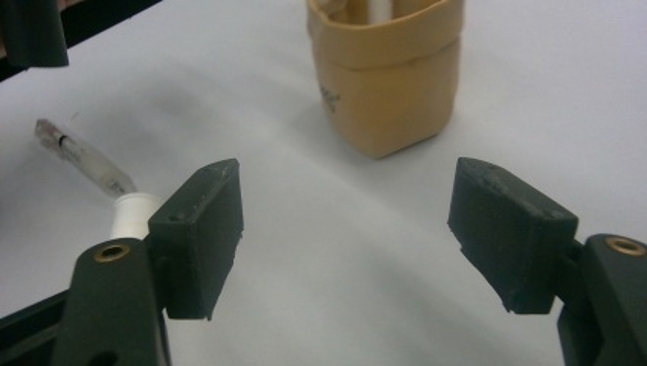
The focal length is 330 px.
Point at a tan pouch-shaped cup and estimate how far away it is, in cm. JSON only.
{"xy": [385, 63], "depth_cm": 13.5}
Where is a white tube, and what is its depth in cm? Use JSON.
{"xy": [136, 205], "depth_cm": 16.7}
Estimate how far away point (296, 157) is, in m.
0.196
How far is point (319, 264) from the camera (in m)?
0.151
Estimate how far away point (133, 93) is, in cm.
28.3
